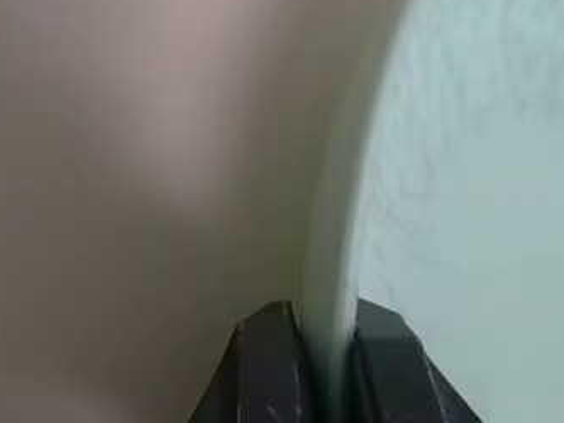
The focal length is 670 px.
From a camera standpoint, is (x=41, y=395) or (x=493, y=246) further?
(x=493, y=246)

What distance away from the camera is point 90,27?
0.101 metres

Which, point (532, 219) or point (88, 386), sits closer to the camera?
point (88, 386)

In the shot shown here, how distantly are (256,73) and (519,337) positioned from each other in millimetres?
75

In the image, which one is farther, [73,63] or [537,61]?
[537,61]

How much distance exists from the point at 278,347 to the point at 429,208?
58 mm

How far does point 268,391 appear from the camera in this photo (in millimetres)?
69

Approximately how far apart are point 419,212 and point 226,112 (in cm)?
3.9

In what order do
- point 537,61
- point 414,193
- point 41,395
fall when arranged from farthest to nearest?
point 537,61
point 414,193
point 41,395

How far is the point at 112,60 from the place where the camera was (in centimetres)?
10.2

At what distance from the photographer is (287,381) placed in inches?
2.76

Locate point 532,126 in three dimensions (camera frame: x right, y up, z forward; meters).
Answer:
(0.056, 0.019, 0.154)

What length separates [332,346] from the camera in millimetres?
79

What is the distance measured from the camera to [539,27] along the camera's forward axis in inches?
6.17

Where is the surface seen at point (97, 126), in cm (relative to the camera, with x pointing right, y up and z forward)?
(-2.7, 1.2, 9.8)

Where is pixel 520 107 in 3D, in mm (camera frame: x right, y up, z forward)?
(52, 23, 151)

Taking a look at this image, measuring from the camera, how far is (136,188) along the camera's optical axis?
0.099 m

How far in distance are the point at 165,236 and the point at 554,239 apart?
3.77 inches

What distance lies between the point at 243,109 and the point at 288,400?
0.061 meters

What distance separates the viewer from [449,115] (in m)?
0.133

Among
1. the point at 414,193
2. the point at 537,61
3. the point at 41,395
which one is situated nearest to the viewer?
the point at 41,395

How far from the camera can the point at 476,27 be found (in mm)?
142

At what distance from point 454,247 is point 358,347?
5.8cm
